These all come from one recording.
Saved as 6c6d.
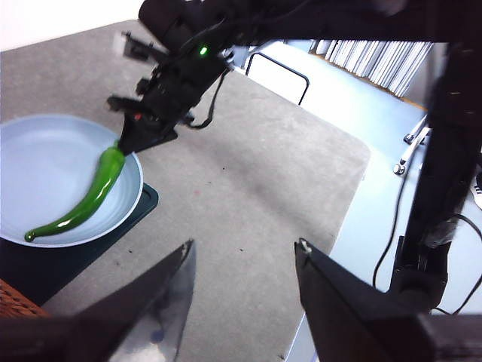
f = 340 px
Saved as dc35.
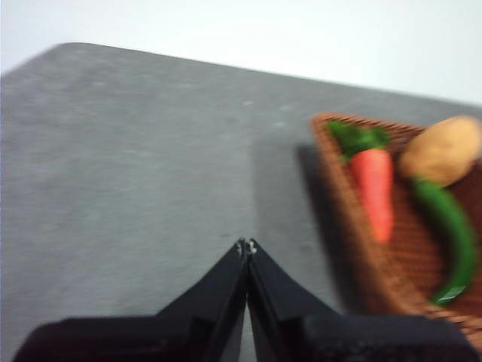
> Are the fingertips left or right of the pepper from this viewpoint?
left
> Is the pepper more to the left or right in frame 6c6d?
left
